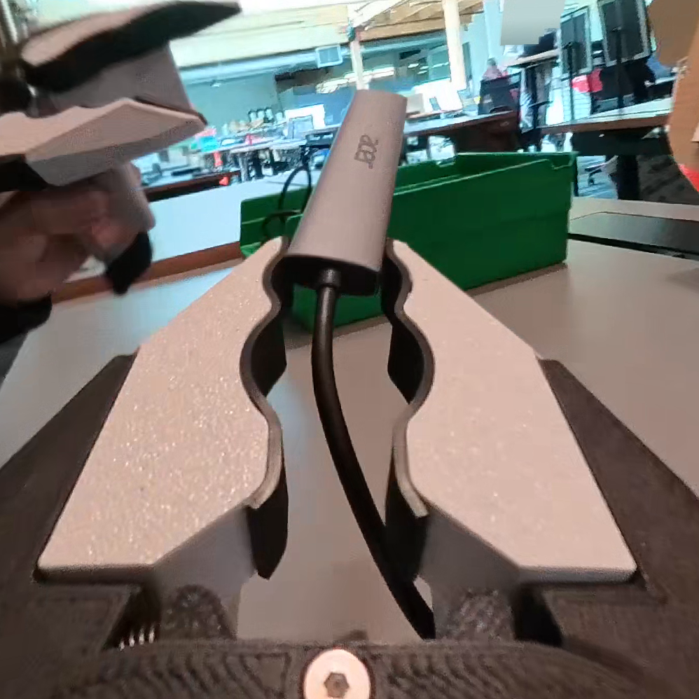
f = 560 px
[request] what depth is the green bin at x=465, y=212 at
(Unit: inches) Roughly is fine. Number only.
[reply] 19
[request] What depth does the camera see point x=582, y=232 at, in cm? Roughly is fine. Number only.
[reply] 64
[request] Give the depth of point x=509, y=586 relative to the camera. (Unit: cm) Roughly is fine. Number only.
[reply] 7
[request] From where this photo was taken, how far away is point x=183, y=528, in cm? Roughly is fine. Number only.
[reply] 7
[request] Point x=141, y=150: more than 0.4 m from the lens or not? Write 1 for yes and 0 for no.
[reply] 0
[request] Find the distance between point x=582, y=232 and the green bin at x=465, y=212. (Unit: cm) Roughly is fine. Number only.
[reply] 23
